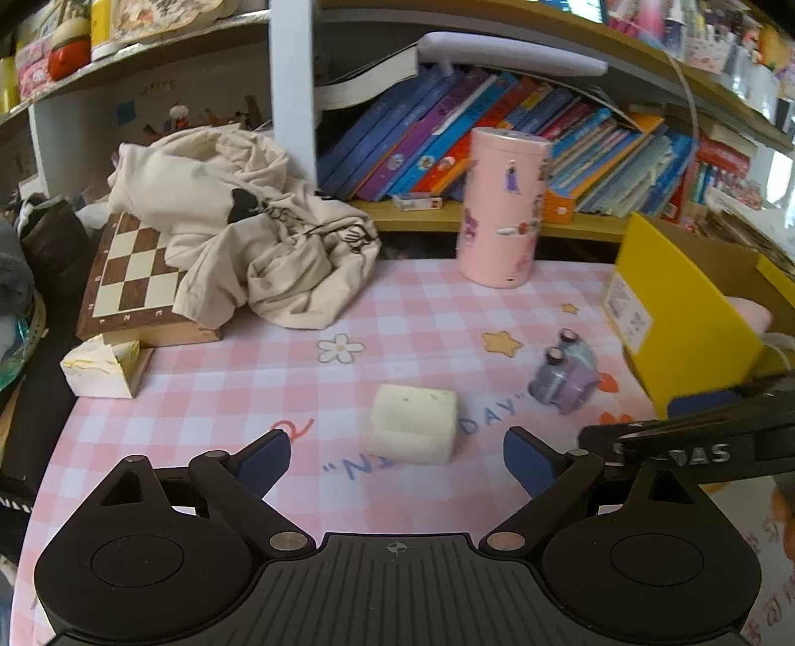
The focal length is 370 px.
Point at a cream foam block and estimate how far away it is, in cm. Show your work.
Pixel: (413, 430)
Edge pixels: (368, 420), (459, 430)
Size in pixels = sqrt((459 - 368)^2 + (430 - 420)^2) = 92 px
Physical size ≈ 5.5 cm
Distance from the camera = focal length * physical size / size in pixels = 370 * 5.5 / 92 = 22.1 cm
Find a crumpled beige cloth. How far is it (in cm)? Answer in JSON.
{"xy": [249, 234], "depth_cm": 28.8}
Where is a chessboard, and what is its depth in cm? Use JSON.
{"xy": [134, 279], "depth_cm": 27.5}
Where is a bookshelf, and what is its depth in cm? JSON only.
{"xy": [414, 216], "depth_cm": 43.8}
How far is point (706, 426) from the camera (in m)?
0.088
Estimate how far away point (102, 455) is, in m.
0.207
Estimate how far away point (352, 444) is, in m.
0.239
